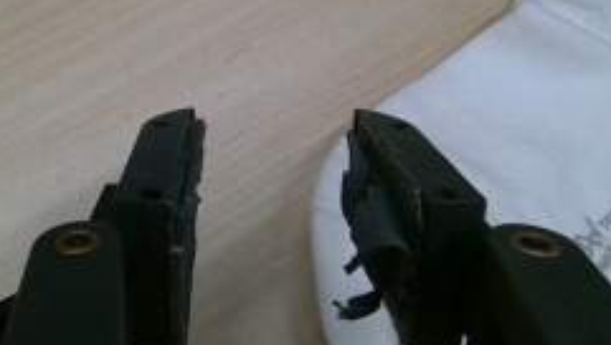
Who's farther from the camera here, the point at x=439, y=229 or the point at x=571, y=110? point at x=571, y=110
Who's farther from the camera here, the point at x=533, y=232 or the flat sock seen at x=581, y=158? flat sock seen at x=581, y=158
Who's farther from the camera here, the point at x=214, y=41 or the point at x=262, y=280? point at x=214, y=41
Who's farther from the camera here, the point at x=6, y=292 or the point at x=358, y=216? point at x=6, y=292
